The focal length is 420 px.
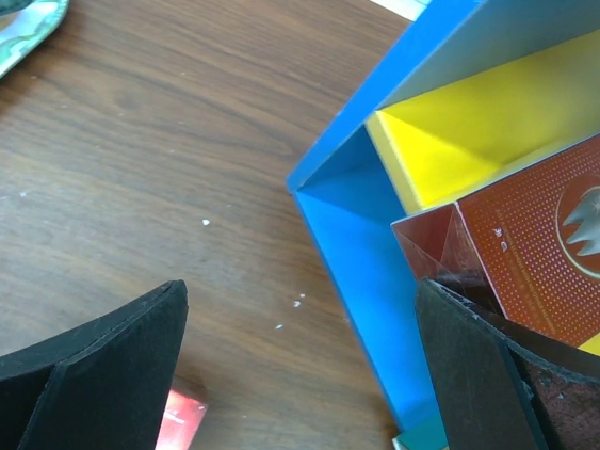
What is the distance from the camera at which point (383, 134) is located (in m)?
0.165

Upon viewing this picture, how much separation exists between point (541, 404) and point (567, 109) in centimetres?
16.2

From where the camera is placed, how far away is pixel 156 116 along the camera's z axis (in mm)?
285

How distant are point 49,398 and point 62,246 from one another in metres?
0.214

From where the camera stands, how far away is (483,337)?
0.092 metres

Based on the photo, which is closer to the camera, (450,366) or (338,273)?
(450,366)

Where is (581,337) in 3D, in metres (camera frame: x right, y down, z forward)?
(0.085, 0.034, 0.124)

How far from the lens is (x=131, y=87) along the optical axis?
11.17 inches

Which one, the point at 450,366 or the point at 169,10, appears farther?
the point at 169,10

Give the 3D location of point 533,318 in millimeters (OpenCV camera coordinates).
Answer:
(69, 27, 121)

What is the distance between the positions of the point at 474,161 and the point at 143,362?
14.2 centimetres

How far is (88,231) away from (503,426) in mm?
252

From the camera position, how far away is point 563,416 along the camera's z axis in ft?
0.206

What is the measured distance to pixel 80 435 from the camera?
8.0 cm

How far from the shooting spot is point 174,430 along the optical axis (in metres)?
0.217

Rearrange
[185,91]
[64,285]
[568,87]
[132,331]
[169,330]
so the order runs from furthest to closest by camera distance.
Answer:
[185,91], [64,285], [568,87], [169,330], [132,331]

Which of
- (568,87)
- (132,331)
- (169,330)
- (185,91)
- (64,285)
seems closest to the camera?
(132,331)

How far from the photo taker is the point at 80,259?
25.8 centimetres

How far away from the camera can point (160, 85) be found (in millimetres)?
289

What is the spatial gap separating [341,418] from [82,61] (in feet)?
0.969

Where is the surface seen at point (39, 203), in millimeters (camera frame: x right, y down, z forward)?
(-160, -13, 258)

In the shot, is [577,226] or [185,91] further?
[185,91]

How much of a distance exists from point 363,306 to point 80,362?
227 mm
